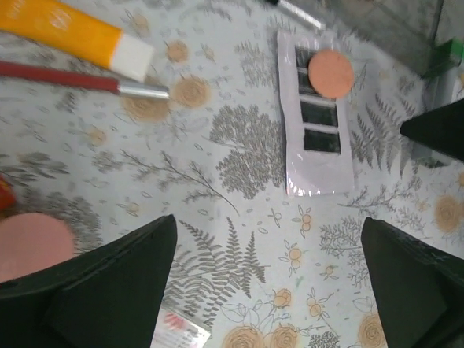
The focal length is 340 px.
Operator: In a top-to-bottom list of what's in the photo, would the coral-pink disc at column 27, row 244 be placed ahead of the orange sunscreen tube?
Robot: no
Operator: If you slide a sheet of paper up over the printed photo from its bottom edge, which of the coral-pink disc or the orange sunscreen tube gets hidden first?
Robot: the coral-pink disc
